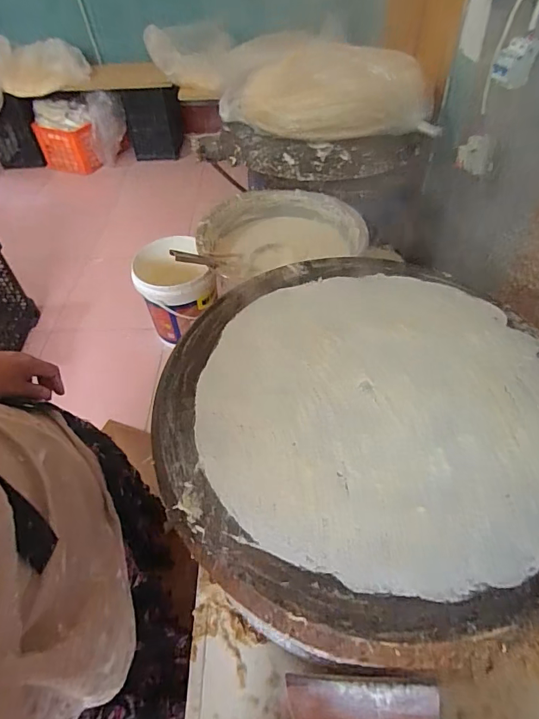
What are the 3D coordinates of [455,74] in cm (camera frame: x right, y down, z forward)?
(51.7, -79.3, 113.8)

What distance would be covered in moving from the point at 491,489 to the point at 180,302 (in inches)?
48.20

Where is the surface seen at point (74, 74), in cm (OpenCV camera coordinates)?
(-107.1, -156.9, 225.3)

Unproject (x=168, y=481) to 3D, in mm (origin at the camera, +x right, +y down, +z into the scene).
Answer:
(-115, 136, 505)

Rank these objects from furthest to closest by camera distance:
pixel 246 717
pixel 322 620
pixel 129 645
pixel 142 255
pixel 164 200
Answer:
pixel 164 200 → pixel 142 255 → pixel 246 717 → pixel 129 645 → pixel 322 620

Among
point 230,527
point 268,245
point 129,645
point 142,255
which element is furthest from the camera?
point 142,255

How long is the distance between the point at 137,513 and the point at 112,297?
1352 mm

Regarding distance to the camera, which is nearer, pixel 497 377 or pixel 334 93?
pixel 497 377

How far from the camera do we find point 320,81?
1145 millimetres

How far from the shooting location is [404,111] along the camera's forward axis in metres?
1.166

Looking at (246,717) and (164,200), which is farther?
(164,200)

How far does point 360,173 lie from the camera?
1.111m

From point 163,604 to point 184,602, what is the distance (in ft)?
1.580

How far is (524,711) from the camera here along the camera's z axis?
1.987 ft

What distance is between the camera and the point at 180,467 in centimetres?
50.8

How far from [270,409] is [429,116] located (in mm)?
1065

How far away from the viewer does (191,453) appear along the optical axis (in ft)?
1.700

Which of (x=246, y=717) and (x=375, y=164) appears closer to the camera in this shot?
(x=246, y=717)

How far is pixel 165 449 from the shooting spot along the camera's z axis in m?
0.531

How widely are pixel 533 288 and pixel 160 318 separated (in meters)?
1.204

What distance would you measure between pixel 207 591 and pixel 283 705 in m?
0.173

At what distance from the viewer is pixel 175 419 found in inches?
21.60

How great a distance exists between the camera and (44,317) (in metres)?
1.918
